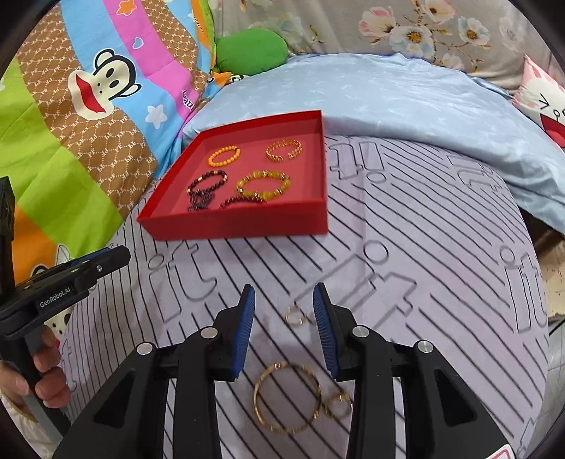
Which is closer: the spot at pixel (x=462, y=266), the spot at pixel (x=273, y=92)?

the spot at pixel (x=462, y=266)

Which is closer: the spot at pixel (x=264, y=59), the spot at pixel (x=139, y=341)?

the spot at pixel (x=139, y=341)

Which is closer: the spot at pixel (x=128, y=291), the spot at pixel (x=162, y=328)?

the spot at pixel (x=162, y=328)

Can you estimate how far the spot at pixel (x=273, y=92) is from the spot at pixel (x=264, y=59)?

approximately 47.4 cm

Taking depth into account, what's the distance between the spot at pixel (x=162, y=328) and the spot at pixel (x=139, y=341)?

approximately 4.0 cm

What depth would a depth sensor at the camera report for the spot at pixel (x=432, y=188)?

approximately 23.5 cm

